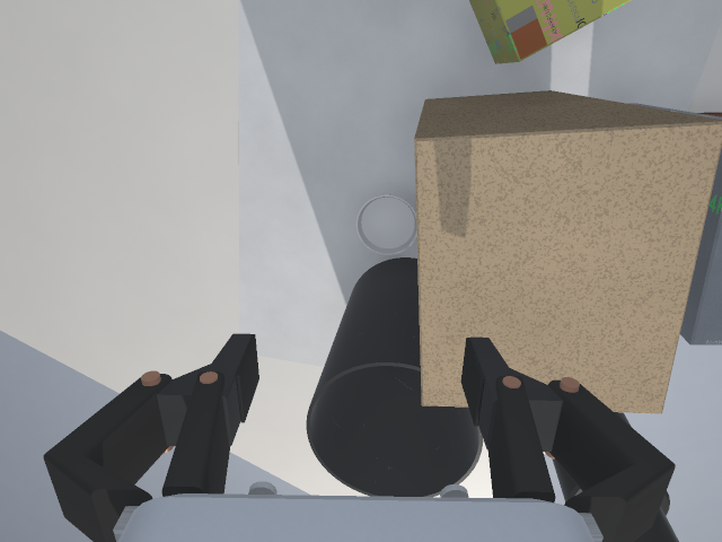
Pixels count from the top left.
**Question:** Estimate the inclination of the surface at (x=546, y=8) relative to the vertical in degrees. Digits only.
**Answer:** 90

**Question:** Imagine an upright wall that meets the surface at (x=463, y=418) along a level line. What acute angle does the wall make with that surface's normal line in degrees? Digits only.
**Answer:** 90

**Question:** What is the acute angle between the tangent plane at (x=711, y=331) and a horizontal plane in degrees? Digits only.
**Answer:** 0

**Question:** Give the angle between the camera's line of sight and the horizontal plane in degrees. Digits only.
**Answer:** 65

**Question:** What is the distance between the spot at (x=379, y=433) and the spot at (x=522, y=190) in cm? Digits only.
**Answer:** 24.3

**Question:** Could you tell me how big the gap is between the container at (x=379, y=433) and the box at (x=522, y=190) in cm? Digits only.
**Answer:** 2.4

